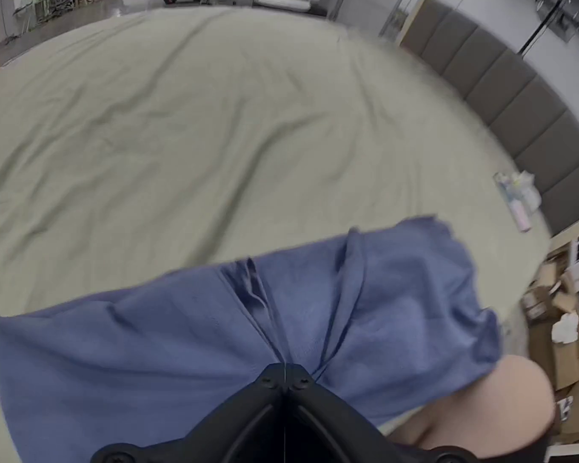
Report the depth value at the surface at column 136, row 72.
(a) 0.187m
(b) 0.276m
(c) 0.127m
(b)

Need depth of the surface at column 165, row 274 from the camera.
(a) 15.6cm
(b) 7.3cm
(a)

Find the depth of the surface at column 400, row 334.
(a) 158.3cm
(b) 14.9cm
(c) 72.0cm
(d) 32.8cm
(b)

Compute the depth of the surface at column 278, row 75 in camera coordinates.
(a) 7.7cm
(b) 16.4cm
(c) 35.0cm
(c)

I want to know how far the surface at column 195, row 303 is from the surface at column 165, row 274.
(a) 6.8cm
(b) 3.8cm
(b)

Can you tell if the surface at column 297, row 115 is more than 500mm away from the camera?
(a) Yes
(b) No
(b)

